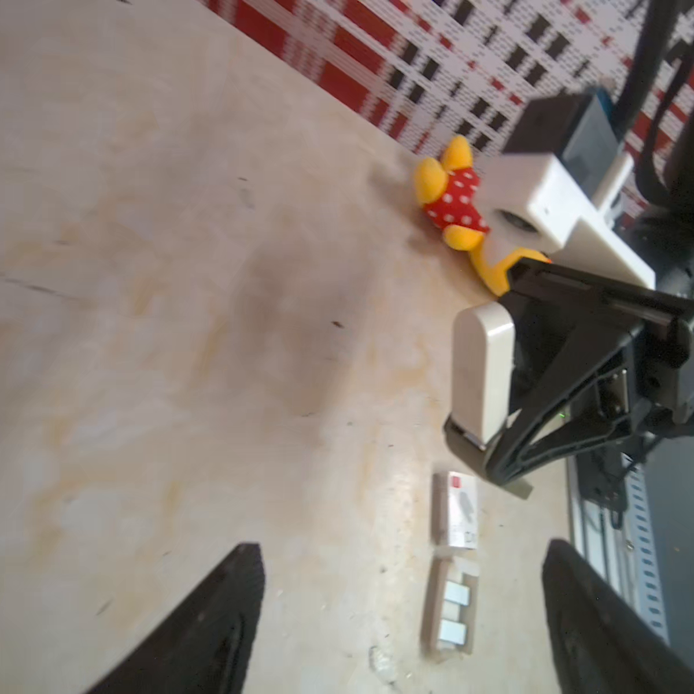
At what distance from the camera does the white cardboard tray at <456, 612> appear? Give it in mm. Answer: 305
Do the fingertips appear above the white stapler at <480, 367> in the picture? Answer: no
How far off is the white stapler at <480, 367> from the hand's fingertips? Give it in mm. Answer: 86
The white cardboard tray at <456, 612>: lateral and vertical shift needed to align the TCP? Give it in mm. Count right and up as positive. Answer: (44, -225)
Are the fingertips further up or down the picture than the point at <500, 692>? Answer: up
